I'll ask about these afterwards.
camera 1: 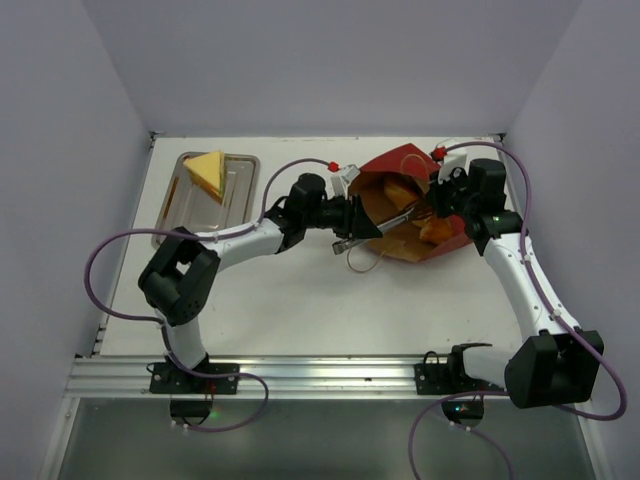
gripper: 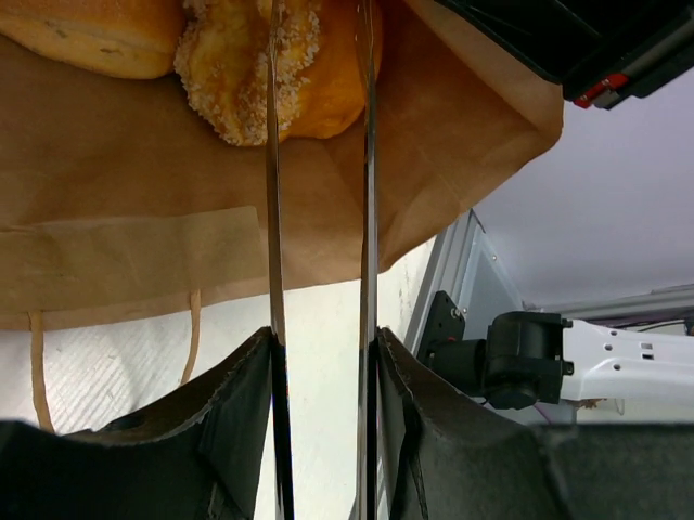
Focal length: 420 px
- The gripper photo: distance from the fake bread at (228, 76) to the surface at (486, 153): 6.4in
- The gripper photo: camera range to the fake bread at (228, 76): 10.2in
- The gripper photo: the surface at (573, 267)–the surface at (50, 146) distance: 28.2in
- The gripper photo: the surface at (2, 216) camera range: 7.7in
